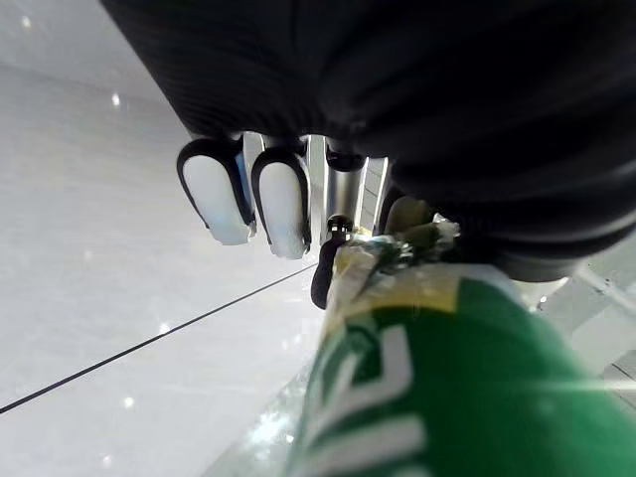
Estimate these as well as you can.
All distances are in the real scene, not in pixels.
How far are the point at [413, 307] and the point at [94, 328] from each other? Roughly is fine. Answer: 54 cm
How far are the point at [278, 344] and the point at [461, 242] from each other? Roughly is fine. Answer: 60 cm
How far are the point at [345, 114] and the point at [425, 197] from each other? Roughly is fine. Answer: 3 cm
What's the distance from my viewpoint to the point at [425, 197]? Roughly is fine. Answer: 8 cm
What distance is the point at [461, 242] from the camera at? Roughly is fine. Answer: 9 cm
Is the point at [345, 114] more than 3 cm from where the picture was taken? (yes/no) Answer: yes
